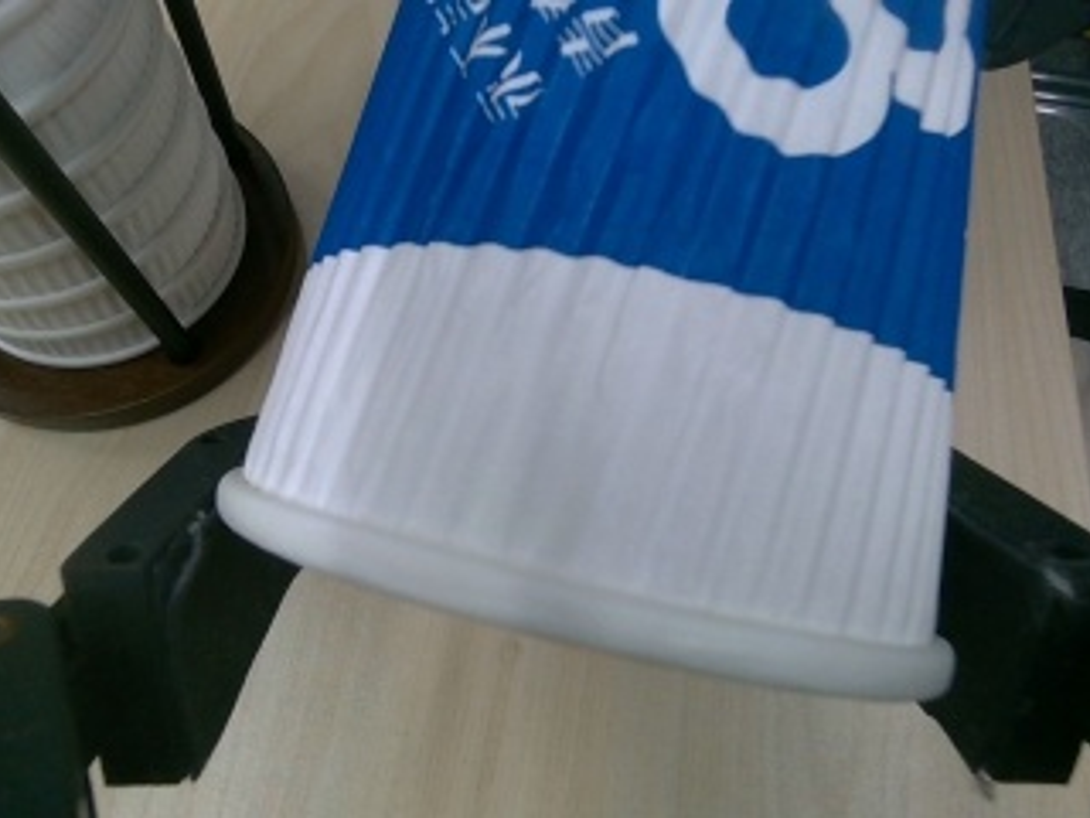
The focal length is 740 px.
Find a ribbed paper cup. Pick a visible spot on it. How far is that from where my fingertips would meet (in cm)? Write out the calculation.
Where the fingertips would meet: at (551, 451), depth ~ 11.2 cm
Ribbed paper cup: at (601, 441), depth ~ 5.9 cm
Ahead = object depth - fingertip depth = 5.9 - 11.2 = -5.3 cm
Right of the fingertips ~ -0.1 cm
Down from the fingertips ~ -0.4 cm
Total distance = sqrt(ahead**2 + right**2 + down**2) = sqrt((-5.3)**2 + (-0.1)**2 + (-0.4)**2) = 5.3 cm
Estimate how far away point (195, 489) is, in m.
0.077
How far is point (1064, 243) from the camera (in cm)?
101.2
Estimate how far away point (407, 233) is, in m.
0.063
